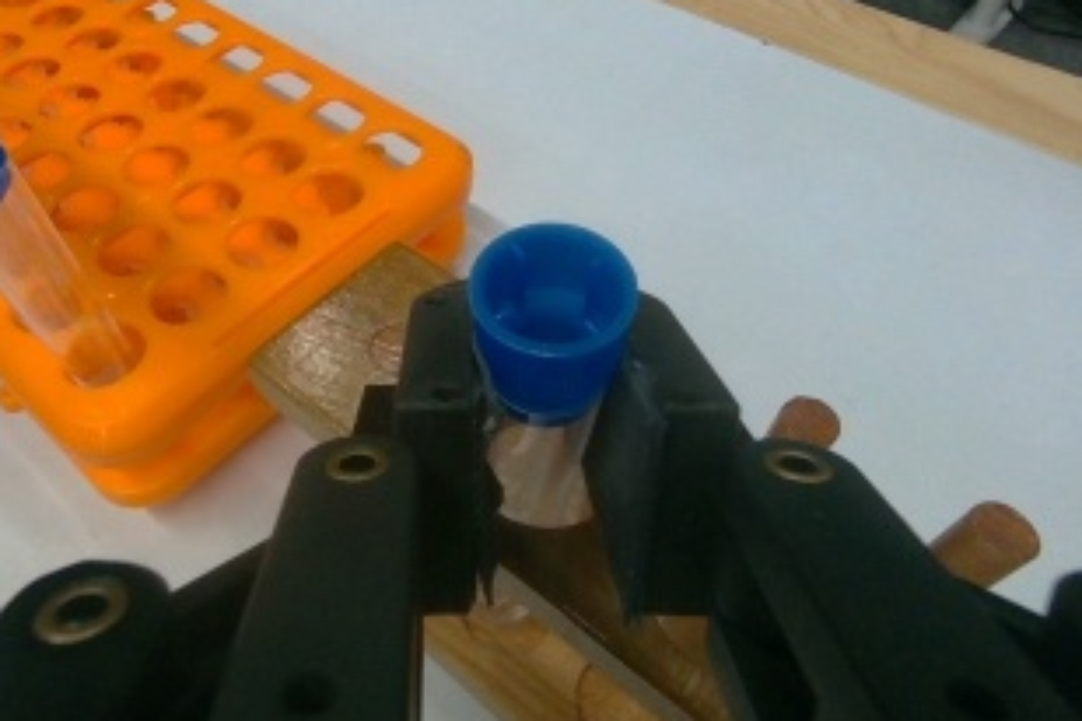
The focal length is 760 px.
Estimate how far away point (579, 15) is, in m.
0.339
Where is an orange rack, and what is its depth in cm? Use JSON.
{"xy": [229, 173], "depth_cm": 20.2}
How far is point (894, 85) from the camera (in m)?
0.336
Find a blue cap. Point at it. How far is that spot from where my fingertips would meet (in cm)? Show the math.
Where the fingertips would meet: at (517, 351), depth ≈ 11.2 cm
Blue cap: at (555, 285), depth ≈ 8.3 cm
Forward = object depth - fingertip depth = 8.3 - 11.2 = -2.9 cm
Right of the fingertips ≈ 0.2 cm
Down from the fingertips ≈ -0.9 cm
Straight-line distance = sqrt(forward^2 + right^2 + down^2) = sqrt((-2.9)^2 + 0.2^2 + (-0.9)^2) = 3.0 cm
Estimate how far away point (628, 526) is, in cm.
7.9
